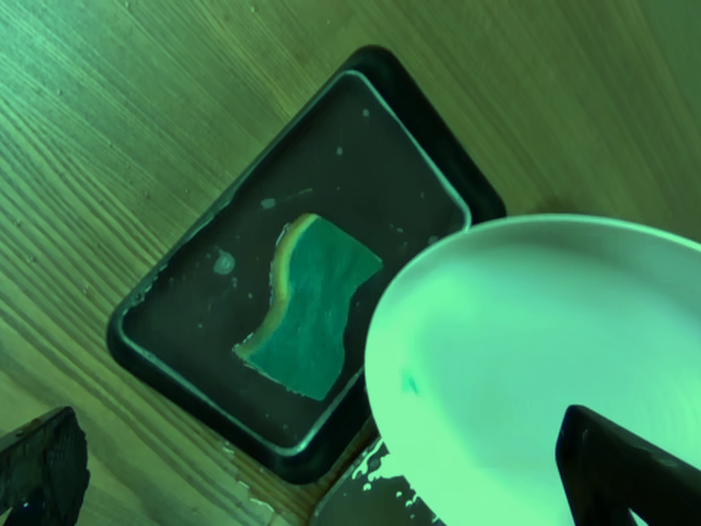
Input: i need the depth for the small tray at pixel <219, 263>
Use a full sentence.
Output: The small tray at pixel <219, 263> has a depth from the camera of 321 mm.
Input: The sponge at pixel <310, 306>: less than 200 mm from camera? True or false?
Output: False.
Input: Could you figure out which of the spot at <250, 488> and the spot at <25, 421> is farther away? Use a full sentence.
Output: Between the spot at <250, 488> and the spot at <25, 421>, the greater distance from the camera belongs to the spot at <250, 488>.
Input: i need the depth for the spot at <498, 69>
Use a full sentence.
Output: Along the camera's viewing axis, the spot at <498, 69> is 422 mm out.
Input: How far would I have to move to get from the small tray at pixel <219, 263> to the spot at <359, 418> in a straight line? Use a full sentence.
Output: distance from the small tray at pixel <219, 263> to the spot at <359, 418> is roughly 167 mm
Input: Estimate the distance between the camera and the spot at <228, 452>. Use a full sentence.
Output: Measured from the camera, the spot at <228, 452> is 340 mm away.
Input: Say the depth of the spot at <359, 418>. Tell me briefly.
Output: The spot at <359, 418> sits 379 mm from the camera.
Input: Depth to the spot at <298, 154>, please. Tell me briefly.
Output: The depth of the spot at <298, 154> is 339 mm.
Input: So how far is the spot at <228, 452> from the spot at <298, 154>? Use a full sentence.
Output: In the real scene, the spot at <228, 452> and the spot at <298, 154> are separated by 222 mm, point to point.
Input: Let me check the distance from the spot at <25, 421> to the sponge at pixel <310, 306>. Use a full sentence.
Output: The sponge at pixel <310, 306> lies at a distance from the spot at <25, 421> of about 195 mm.
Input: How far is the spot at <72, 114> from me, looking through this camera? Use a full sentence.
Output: From where the picture was taken, the spot at <72, 114> is about 276 mm away.
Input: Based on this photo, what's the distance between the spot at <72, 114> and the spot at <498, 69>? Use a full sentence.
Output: Taking depth into account, the spot at <72, 114> and the spot at <498, 69> are 341 mm apart.
